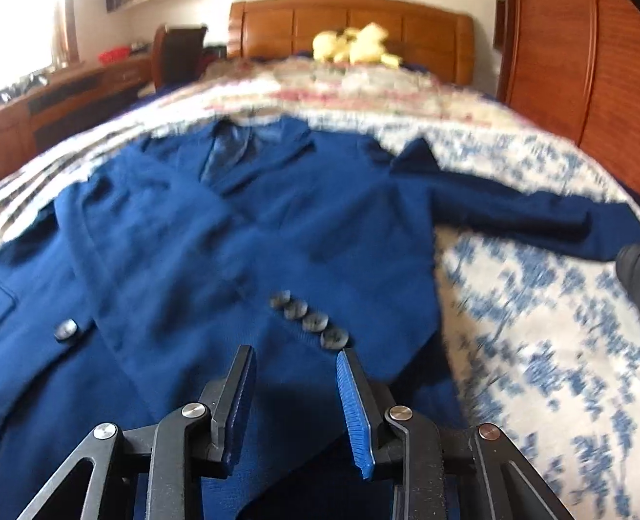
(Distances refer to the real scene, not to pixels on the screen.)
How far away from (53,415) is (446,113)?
0.955 m

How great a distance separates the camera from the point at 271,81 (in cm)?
107.9

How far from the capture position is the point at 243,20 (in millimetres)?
1371

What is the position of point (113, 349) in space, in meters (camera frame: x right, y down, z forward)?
(-0.119, 0.051, 0.139)

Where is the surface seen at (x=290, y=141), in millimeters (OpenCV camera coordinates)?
(-42, -177, 424)

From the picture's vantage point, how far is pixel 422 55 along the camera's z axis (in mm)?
1341

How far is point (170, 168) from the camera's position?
0.355 meters

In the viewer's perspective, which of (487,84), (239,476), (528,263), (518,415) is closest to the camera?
(239,476)

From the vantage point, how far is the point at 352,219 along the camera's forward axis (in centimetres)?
24.4

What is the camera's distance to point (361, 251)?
22.0 cm

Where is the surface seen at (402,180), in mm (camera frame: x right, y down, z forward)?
(84, -80, 289)

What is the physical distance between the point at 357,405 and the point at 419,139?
1.097ft

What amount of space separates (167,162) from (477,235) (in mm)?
405

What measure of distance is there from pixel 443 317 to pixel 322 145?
1.003 ft

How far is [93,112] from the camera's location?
1.067 m

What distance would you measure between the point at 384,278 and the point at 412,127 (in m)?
0.470

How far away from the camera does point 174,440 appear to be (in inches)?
2.31

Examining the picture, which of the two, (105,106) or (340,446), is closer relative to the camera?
(340,446)

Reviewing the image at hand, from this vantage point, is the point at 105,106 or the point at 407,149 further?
the point at 105,106

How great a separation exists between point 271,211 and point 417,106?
71.9 cm

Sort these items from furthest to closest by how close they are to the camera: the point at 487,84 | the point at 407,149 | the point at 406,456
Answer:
the point at 487,84 > the point at 407,149 > the point at 406,456

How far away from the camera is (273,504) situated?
0.295 ft

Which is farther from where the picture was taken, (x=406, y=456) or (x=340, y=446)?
(x=340, y=446)
